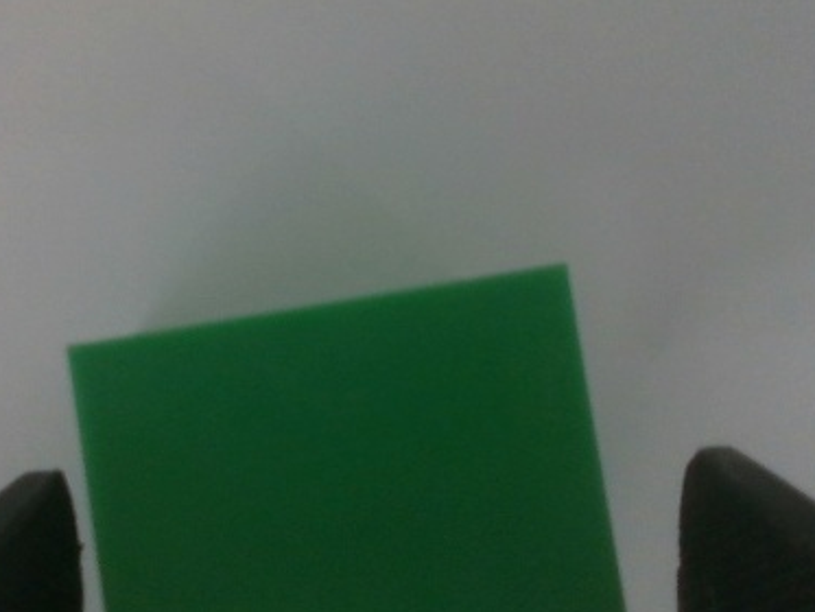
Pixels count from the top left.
> How big is the sideways gap from the hand to the cube @ [346, 481], and which way?
Left: 0.6 cm.
> The cube @ [346, 481]: does the gripper go up or down in its camera picture to point straight at it?
Up.
